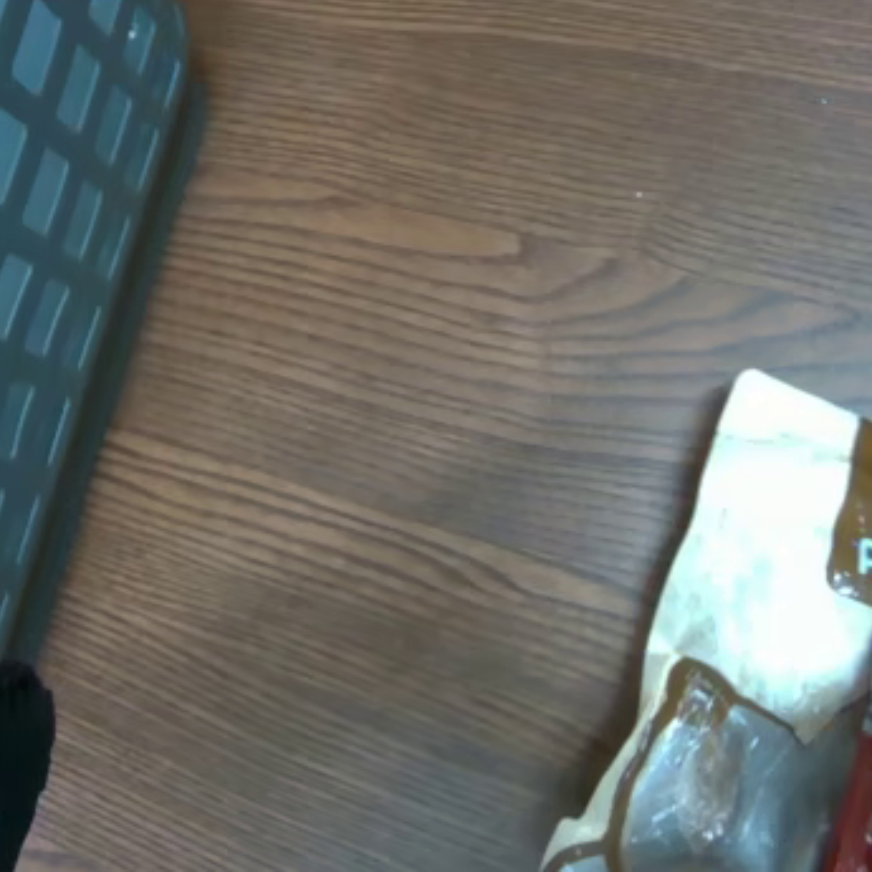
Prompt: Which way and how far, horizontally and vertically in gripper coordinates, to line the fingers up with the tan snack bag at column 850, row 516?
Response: 0.126 m to the right / 0.079 m down

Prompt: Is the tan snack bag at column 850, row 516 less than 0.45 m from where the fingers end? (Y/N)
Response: Y

